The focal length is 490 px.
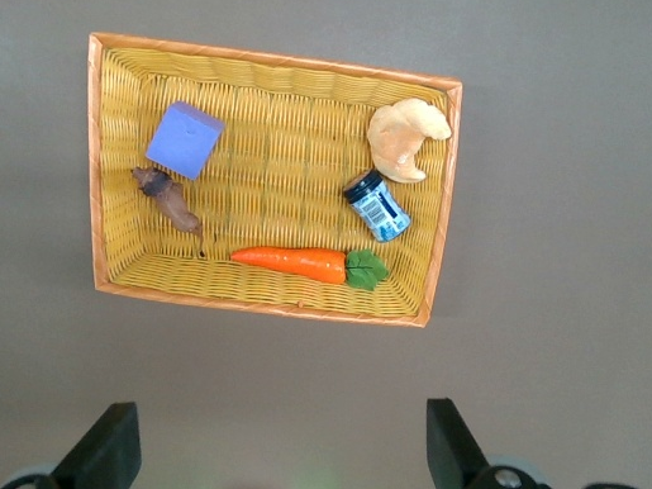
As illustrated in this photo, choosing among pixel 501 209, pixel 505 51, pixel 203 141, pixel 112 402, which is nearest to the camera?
pixel 203 141

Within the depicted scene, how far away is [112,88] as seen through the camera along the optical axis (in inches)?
20.12

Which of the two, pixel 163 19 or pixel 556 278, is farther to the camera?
pixel 556 278

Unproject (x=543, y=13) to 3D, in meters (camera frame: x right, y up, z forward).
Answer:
(0.251, 0.266, 0.556)

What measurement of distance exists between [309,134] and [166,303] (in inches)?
11.08

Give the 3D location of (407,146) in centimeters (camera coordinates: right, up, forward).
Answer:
(8.9, 10.8, 53.7)

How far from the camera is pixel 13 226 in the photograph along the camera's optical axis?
59.7 centimetres

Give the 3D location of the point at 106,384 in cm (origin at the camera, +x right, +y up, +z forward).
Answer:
(-29.4, -18.7, 65.4)

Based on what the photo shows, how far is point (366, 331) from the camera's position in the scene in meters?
0.649

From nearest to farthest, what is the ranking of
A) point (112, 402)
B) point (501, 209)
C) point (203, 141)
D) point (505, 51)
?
point (203, 141), point (505, 51), point (501, 209), point (112, 402)

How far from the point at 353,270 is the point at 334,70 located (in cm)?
23.3

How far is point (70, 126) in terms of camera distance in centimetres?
56.9

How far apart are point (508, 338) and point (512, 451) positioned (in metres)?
0.175

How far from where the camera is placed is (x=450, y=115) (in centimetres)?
53.4

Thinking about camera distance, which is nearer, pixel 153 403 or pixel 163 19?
pixel 163 19

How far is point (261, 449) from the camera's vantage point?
0.687m

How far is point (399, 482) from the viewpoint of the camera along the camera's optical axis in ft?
2.330

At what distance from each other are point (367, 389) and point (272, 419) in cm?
13.7

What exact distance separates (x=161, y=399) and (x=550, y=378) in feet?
1.738

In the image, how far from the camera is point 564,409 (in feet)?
2.268

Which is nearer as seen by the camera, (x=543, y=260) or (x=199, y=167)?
(x=199, y=167)

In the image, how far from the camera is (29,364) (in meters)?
0.643

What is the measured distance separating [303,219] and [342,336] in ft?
0.541
